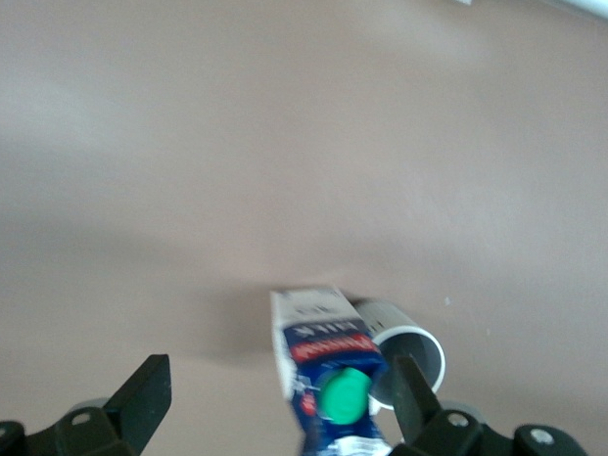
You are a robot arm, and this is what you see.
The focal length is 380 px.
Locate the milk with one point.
x=331, y=388
